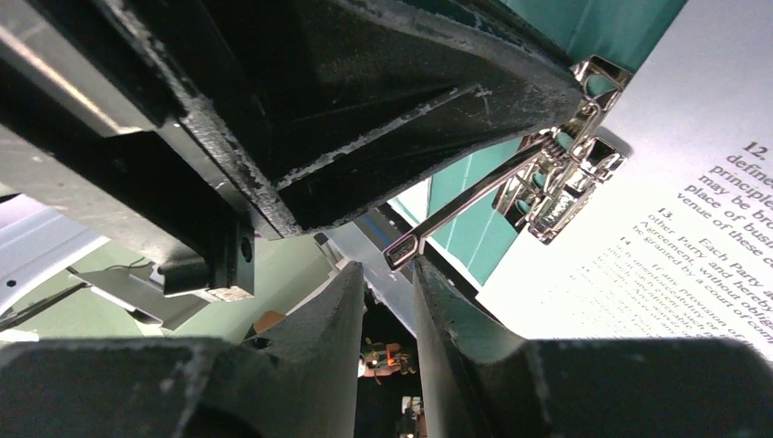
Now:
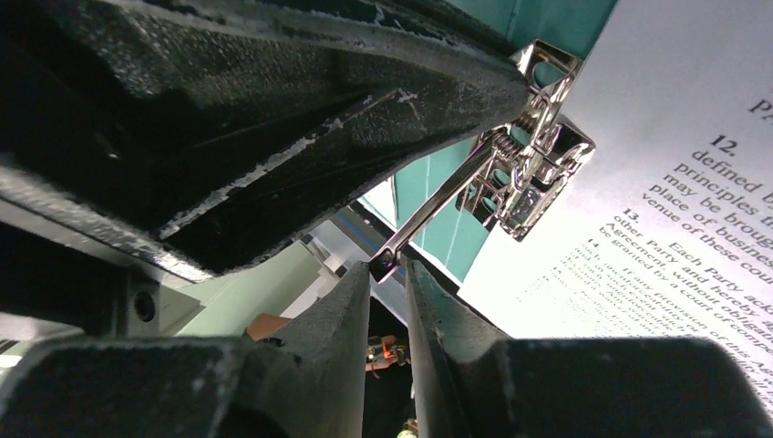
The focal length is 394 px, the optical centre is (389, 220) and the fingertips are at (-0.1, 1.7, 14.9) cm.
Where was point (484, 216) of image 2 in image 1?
[516, 218]
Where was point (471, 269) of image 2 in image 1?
[494, 273]
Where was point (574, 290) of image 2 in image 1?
[601, 289]
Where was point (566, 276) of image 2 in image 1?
[594, 275]
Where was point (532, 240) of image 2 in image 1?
[560, 243]
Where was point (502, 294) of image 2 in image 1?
[523, 296]
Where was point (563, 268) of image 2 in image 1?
[592, 267]
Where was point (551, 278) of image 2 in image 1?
[577, 277]
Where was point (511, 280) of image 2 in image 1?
[535, 282]
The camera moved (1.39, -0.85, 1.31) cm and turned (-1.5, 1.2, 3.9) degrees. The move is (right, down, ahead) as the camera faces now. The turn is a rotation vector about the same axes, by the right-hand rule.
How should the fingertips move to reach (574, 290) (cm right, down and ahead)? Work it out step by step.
Match in image 1: (601, 289)
Lens distortion: small
Corrected for the turn = (601, 289) rotated by (1.5, -1.2, -3.9) degrees = (593, 264)
Shift in y = 264 - 290 = -26 px
Pixels from centre = 264 - 220 = 44 px
Depth = (focal length * move down - pixels from centre * move ahead) / shift = (394 * (-0.85) - 44 * 1.31) / (-26) = (-334.9 - 57.64) / (-26) = -392.54 / (-26) = 15.1 cm
Right of the camera = (x - centre x) * depth / focal length = (574 - 389) * 15.1 / 394 = 7.1 cm
Down from the camera = (y - centre y) * depth / focal length = (290 - 220) * 15.1 / 394 = 2.7 cm
Offset = (right, down, depth) - fingertips = (7.1, 2.7, 15.1) - (-0.1, 1.7, 14.9) = (7.2, 1.0, 0.2) cm
Between the fingers? no
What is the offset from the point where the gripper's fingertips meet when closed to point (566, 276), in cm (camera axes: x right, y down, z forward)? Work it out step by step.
Match in image 1: (594, 275)
Lens distortion: small
Corrected for the turn = (594, 275) rotated by (1.5, -1.2, -3.9) degrees = (586, 250)
Shift in y = 250 - 276 = -26 px
Pixels from centre = 250 - 220 = 30 px
Depth = (focal length * move down - pixels from centre * move ahead) / shift = (394 * (-0.85) - 30 * 1.31) / (-26) = (-334.9 - 39.3) / (-26) = -374.2 / (-26) = 14.4 cm
Right of the camera = (x - centre x) * depth / focal length = (566 - 389) * 14.4 / 394 = 6.5 cm
Down from the camera = (y - centre y) * depth / focal length = (276 - 220) * 14.4 / 394 = 2.0 cm
Offset = (right, down, depth) - fingertips = (6.5, 2.0, 14.4) - (-0.1, 1.7, 14.9) = (6.6, 0.3, -0.5) cm
Between the fingers? no
